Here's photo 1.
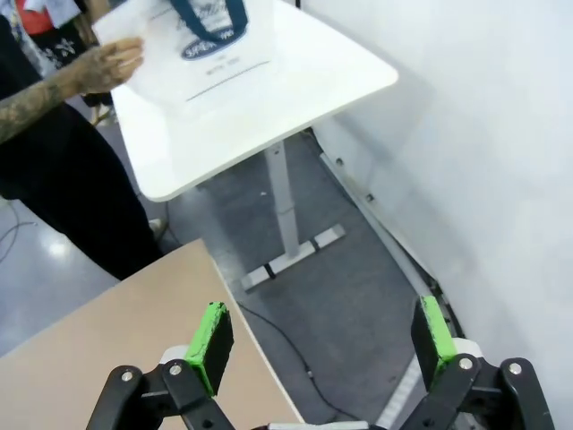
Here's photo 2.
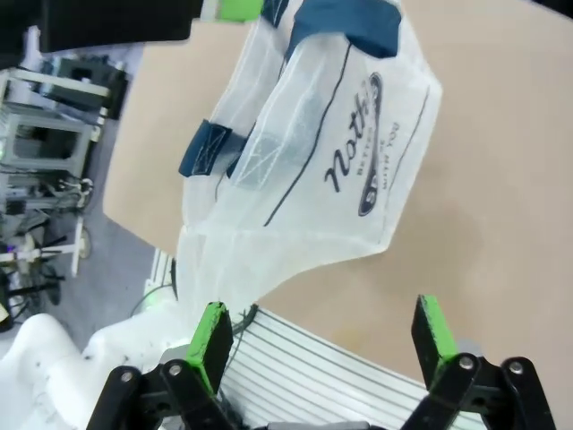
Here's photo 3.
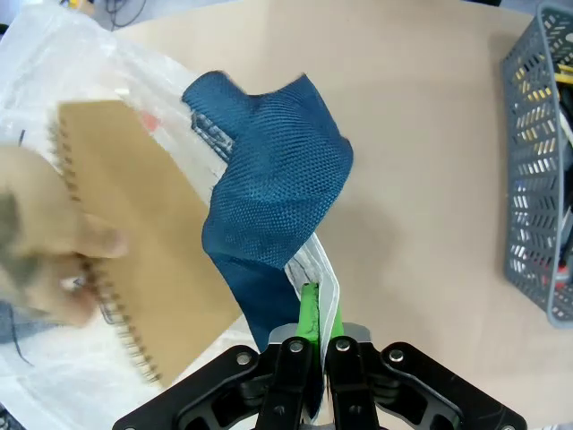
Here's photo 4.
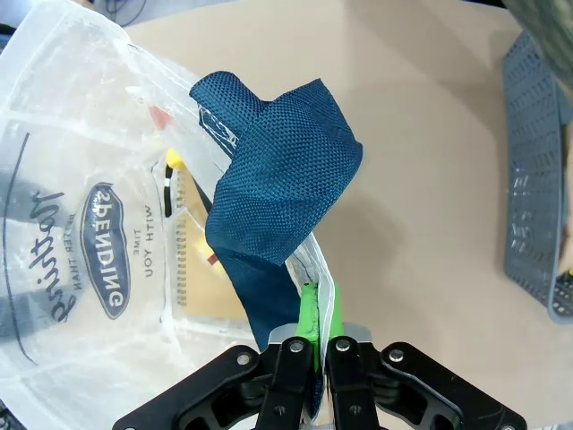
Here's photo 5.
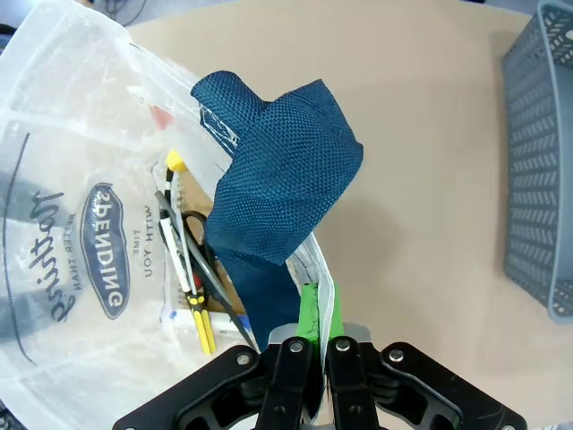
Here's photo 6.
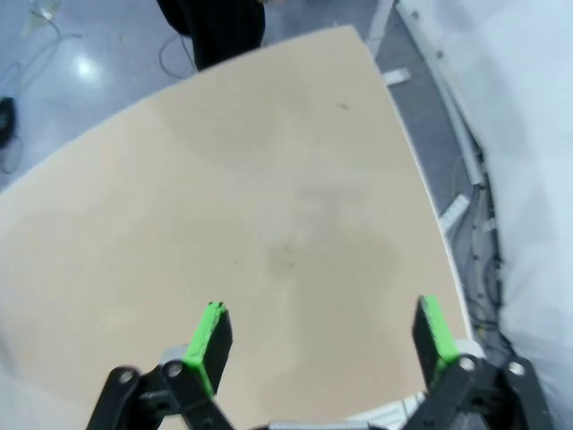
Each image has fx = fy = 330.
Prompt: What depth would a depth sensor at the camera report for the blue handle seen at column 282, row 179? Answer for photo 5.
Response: 113 mm

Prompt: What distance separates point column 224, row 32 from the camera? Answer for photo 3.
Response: 373 mm

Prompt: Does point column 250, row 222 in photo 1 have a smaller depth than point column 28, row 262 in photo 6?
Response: No

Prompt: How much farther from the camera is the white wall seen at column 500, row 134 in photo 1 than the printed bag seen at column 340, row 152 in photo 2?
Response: 307 mm

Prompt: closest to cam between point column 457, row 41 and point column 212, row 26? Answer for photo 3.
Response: Point column 457, row 41

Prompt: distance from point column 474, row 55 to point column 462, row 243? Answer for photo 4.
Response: 225 mm

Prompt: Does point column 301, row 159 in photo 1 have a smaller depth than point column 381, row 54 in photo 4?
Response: No

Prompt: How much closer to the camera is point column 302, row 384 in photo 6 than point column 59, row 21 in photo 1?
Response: 559 mm

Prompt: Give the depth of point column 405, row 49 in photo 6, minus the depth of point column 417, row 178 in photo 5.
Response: 936 mm

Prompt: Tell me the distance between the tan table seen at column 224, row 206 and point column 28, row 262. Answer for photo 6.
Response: 387 mm

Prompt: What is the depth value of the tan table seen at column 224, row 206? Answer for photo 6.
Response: 417 mm

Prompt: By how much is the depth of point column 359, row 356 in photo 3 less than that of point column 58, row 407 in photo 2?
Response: 279 mm

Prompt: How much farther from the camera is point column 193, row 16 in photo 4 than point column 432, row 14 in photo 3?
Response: 69 mm

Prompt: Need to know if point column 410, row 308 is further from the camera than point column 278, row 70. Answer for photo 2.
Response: Yes

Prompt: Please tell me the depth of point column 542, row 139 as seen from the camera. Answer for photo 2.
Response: 322 mm

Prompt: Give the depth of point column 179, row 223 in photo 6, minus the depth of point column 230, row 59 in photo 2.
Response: -88 mm

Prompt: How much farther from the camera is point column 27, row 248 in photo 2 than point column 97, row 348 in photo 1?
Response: 1190 mm

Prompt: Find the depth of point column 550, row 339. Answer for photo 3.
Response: 299 mm

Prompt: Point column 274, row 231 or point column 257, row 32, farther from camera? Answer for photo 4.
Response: Point column 257, row 32

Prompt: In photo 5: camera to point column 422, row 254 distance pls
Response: 335 mm

